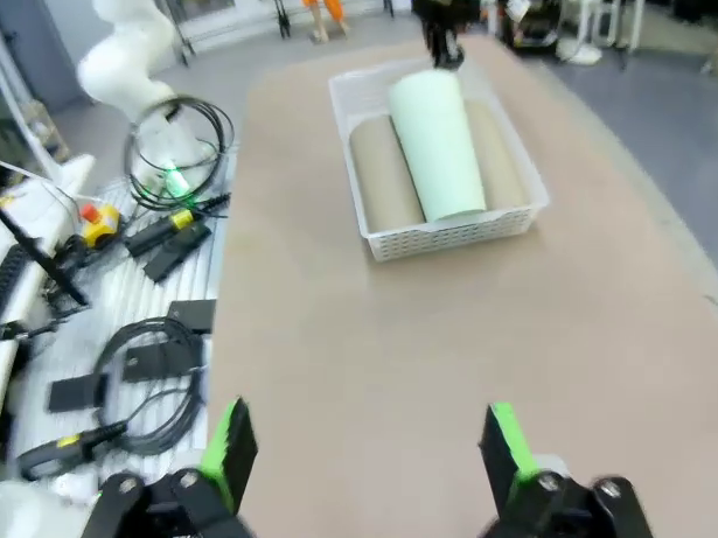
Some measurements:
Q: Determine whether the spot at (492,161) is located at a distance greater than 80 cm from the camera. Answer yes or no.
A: no
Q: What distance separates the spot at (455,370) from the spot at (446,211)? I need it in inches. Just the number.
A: 6.2
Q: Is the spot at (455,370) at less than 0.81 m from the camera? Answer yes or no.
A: yes
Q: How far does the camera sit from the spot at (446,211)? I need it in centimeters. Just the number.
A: 41.7
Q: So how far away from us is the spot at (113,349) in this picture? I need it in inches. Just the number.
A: 25.0
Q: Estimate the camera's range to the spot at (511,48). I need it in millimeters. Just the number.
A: 2622
